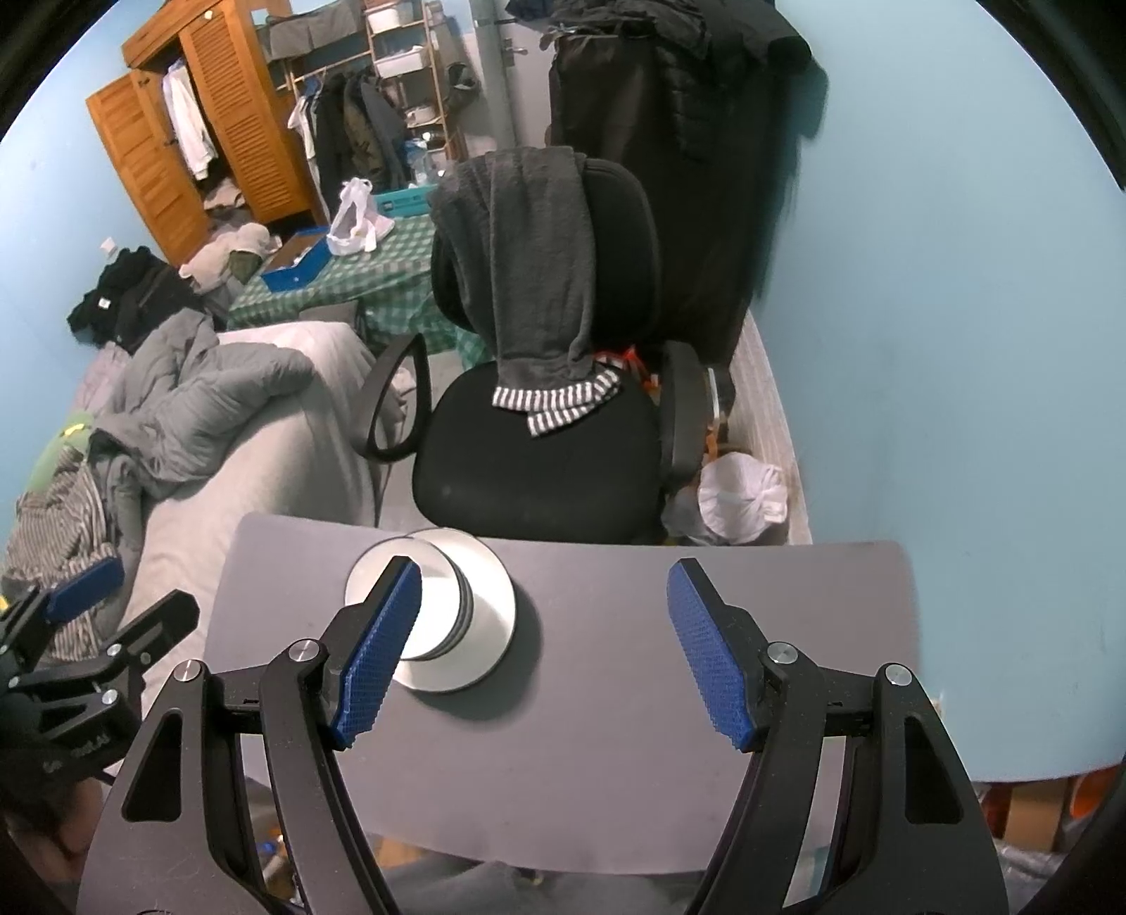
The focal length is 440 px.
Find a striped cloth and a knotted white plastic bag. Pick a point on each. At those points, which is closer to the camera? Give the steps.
Striped cloth: pixel (557, 408), depth: about 83.1 cm
Knotted white plastic bag: pixel (357, 230), depth: about 143.3 cm
Depths: 83.1 < 143.3
Closer to the camera: striped cloth
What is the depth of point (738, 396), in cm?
115.8
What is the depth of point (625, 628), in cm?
42.5
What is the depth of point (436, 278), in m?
0.757
